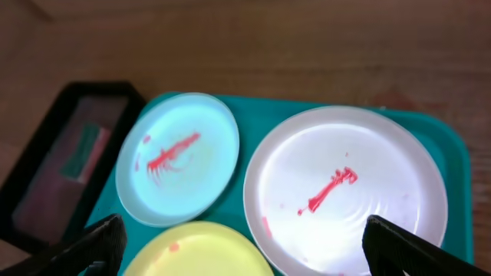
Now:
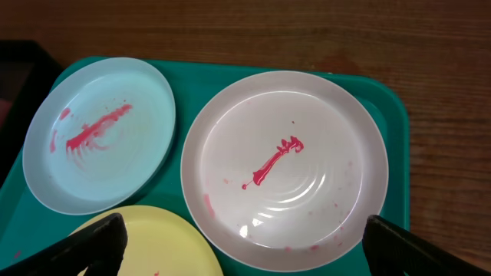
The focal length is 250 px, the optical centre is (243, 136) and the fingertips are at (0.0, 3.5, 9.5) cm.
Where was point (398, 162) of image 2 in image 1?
[459, 199]
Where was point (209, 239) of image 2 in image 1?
[268, 258]
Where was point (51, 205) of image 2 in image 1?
[135, 214]
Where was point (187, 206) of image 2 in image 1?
[249, 226]
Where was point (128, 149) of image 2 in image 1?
[197, 172]
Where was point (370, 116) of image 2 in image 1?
[427, 151]
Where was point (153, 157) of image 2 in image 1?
[218, 180]
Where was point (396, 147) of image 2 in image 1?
[456, 184]
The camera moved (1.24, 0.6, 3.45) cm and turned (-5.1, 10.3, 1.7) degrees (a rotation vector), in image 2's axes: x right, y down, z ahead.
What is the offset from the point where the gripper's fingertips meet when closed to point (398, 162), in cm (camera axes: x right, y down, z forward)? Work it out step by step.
Match in image 1: (459, 199)
Lens distortion: small, but the point shifts too little to triangulate reliably
Depth ≈ 21.7 cm
Right of the camera ≈ 13.6 cm
Down from the camera ≈ 2.3 cm
Offset = (right, down, depth) - fingertips = (13.6, 2.3, 21.7) - (0.0, 3.5, 9.5) = (13.6, -1.2, 12.2) cm
Between the fingers? no
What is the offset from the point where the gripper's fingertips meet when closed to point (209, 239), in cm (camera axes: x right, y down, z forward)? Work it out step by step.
Match in image 1: (268, 258)
Lens distortion: small
With the camera's turn undone = (268, 258) rotated by (5.1, -10.3, -1.7) degrees = (226, 231)
Parallax in x = 226 - 209 = 17 px
Pixels from centre = 226 - 243 = -17 px
Depth = (focal length · move right - pixels from centre · move ahead) / parallax = (250 · 1.24 - (-17) · 3.45) / 17 = (310 - (-58.65)) / 17 = 368.65 / 17 = 21.7 cm
Right of the camera = (x - centre x) · depth / focal length = (209 - 243) · 21.7 / 250 = -3.0 cm
Down from the camera = (y - centre y) · depth / focal length = (239 - 136) · 21.7 / 250 = 8.9 cm
Offset = (right, down, depth) - fingertips = (-3.0, 8.9, 21.7) - (0.0, 3.5, 9.5) = (-3.0, 5.4, 12.2) cm
Between the fingers? no
